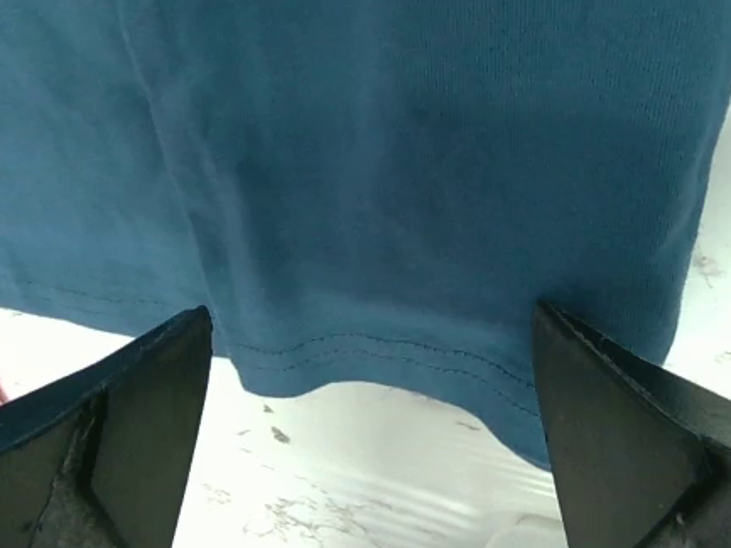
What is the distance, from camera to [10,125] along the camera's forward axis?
178 mm

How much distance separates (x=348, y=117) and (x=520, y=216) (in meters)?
0.042

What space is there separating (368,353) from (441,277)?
3.8cm

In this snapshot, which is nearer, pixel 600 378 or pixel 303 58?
pixel 600 378

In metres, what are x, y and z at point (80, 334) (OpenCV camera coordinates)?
(-0.105, 0.022, 0.245)

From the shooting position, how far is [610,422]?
0.100 m

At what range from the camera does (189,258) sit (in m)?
0.188

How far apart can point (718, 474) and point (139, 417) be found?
0.081m

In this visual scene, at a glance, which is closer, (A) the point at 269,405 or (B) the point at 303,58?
(B) the point at 303,58

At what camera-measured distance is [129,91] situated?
157mm

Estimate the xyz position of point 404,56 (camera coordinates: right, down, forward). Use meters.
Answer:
(0.007, -0.042, 0.124)

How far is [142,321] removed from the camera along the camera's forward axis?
0.716 ft

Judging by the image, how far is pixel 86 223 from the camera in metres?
0.193

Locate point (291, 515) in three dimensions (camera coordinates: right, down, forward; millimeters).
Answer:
(-31, 102, 287)

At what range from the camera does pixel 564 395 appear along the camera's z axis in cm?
12.3

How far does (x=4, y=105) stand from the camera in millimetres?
174

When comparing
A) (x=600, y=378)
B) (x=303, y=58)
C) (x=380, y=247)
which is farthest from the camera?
(x=380, y=247)

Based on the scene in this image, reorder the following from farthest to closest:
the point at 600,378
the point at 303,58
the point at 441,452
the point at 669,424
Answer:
the point at 441,452, the point at 303,58, the point at 600,378, the point at 669,424

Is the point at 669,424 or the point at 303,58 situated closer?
the point at 669,424

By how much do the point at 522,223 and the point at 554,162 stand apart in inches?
0.63

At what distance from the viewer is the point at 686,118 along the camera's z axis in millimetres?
113

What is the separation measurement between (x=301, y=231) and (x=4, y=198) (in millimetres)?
101

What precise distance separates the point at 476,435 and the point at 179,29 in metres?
0.144
